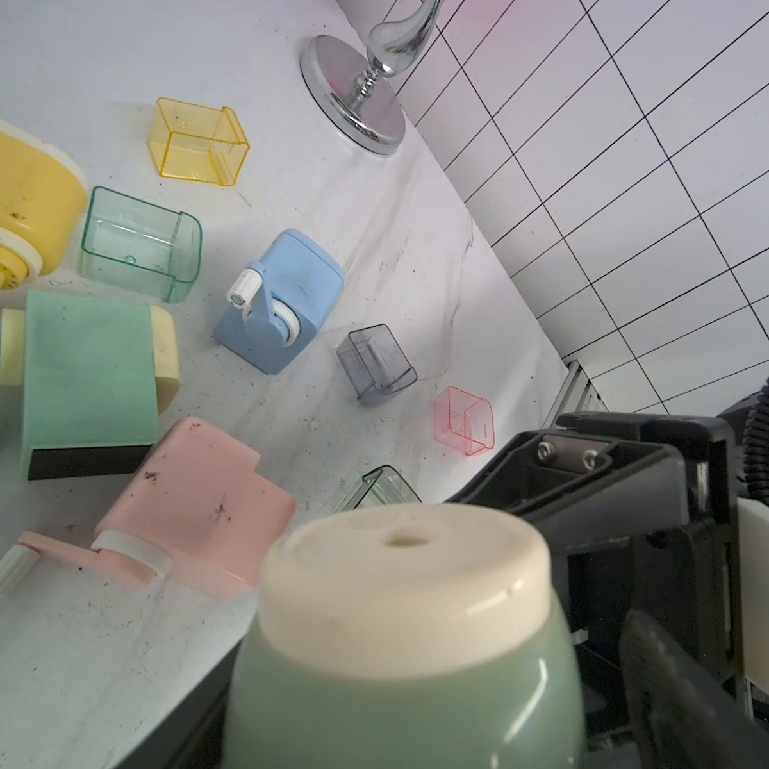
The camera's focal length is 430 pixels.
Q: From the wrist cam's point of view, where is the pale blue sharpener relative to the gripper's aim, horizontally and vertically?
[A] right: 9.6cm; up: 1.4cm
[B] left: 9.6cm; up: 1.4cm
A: B
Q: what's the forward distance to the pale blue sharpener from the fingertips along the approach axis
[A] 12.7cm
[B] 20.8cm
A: B
